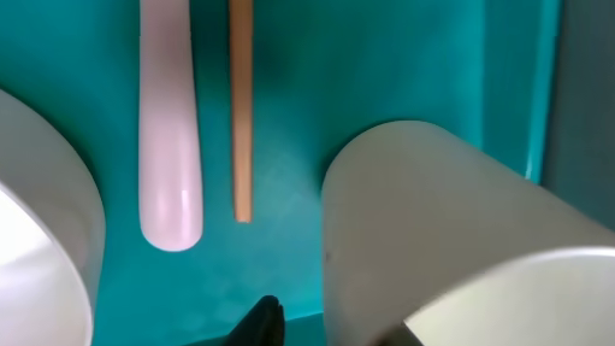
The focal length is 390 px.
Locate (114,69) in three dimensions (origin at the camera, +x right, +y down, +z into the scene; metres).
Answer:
(-0.058, -0.031, 0.121)

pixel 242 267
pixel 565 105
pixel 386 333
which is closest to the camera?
pixel 386 333

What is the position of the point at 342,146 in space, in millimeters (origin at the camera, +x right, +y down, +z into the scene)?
(13, -10, 141)

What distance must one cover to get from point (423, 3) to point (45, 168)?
120 millimetres

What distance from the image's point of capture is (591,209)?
124 millimetres

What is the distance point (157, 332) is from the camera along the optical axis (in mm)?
180

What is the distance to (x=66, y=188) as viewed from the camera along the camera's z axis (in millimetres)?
115

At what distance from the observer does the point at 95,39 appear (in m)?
0.117

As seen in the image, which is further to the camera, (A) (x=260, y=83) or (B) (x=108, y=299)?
(B) (x=108, y=299)

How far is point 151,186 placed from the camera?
0.135 meters

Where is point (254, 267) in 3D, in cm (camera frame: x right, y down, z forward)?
(-2.2, 3.9, 16.5)

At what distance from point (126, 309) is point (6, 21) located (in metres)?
0.117

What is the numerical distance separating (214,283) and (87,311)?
6.3 centimetres

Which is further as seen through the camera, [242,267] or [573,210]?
[242,267]

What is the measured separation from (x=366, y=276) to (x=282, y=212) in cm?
7.5

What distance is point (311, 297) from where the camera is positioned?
0.177m

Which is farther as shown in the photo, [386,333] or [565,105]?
[565,105]

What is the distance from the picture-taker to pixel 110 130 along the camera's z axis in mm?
131

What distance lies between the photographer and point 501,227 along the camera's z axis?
7.3cm

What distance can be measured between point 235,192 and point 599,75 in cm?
11.9

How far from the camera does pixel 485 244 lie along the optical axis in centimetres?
7.0

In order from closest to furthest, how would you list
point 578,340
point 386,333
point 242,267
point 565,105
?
1. point 386,333
2. point 578,340
3. point 565,105
4. point 242,267
